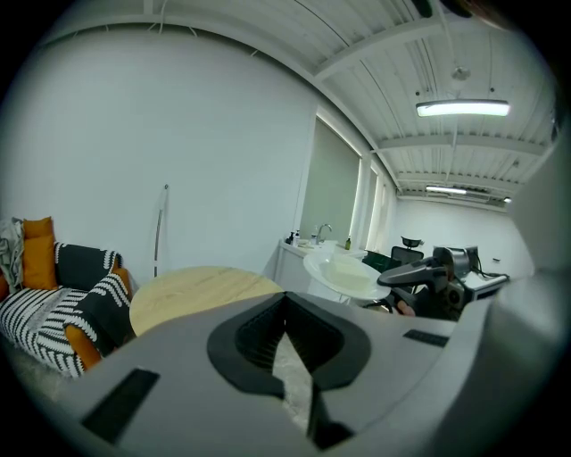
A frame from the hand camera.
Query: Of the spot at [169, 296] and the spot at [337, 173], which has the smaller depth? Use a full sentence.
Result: From the camera's viewpoint, the closer of the spot at [169, 296] and the spot at [337, 173] is the spot at [169, 296].
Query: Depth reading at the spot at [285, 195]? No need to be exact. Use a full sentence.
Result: Seen from the camera, the spot at [285, 195] lies at a depth of 129 centimeters.
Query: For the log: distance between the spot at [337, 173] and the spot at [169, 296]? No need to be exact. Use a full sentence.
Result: The distance of the spot at [337, 173] from the spot at [169, 296] is about 226 centimeters.
